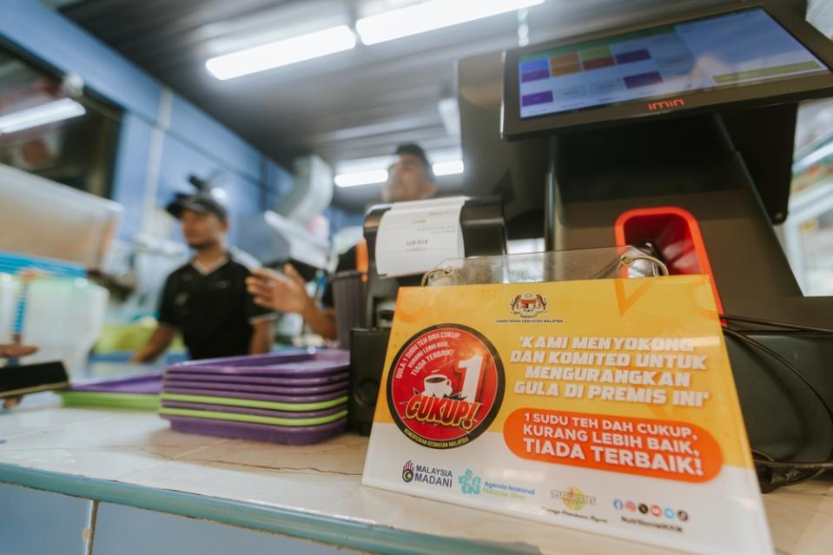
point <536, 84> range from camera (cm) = 66.9
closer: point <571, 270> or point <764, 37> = point <571, 270>
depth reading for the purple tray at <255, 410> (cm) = 57.6
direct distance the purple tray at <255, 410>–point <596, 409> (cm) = 42.8
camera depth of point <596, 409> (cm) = 39.6
